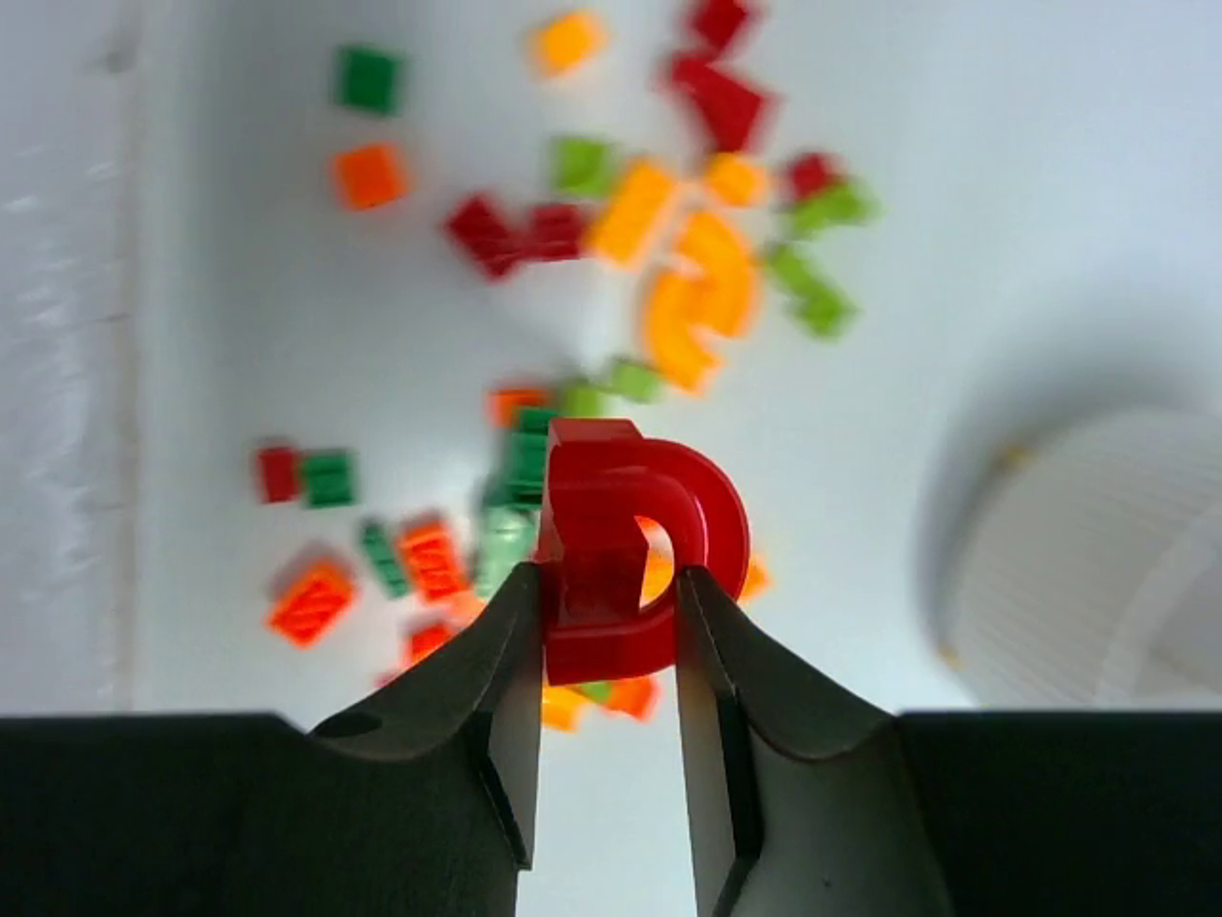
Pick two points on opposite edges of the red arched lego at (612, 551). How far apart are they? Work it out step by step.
Real size ≈ 4.1 cm
Opposite edges: (537, 551), (747, 551)
Size in the image = 747 - 537 = 210 px
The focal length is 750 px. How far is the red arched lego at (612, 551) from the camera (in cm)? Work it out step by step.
Distance = focal length * real size / size in the image = 750 * 4.1 / 210 = 14.6 cm
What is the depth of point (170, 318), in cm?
21.3
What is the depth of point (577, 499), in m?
0.137
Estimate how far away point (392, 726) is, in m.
0.071
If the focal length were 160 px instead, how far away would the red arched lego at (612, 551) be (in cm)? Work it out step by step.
Distance = focal length * real size / size in the image = 160 * 4.1 / 210 = 3.1 cm
